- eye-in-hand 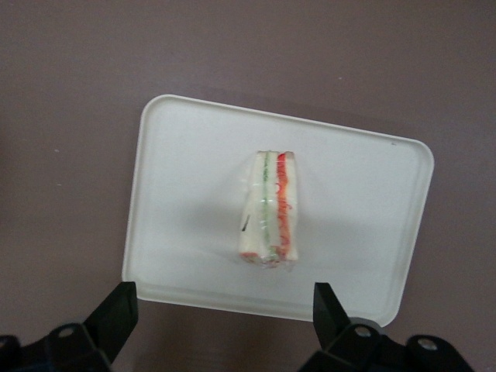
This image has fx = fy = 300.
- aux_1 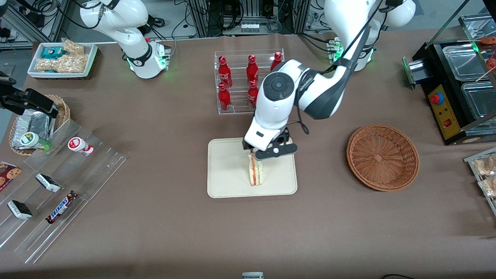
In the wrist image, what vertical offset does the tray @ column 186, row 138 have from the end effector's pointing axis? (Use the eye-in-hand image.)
0.079 m up
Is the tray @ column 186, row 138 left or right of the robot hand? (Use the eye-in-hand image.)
left
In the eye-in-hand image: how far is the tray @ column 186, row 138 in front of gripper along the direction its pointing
0.228 m
